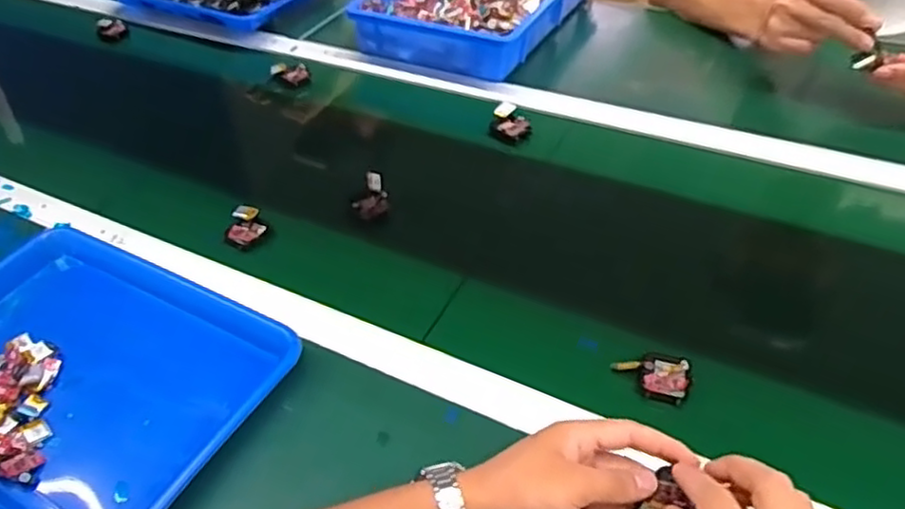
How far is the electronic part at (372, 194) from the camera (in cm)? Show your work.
Edge pixels: (370, 170), (370, 221)
Actual size: about 5.5 cm
Apparent size = 221 - 170 = 51 px
Focal length: about 670 px
Depth = focal length * actual size / apparent size = 670 * 5.5 / 51 = 72.3 cm
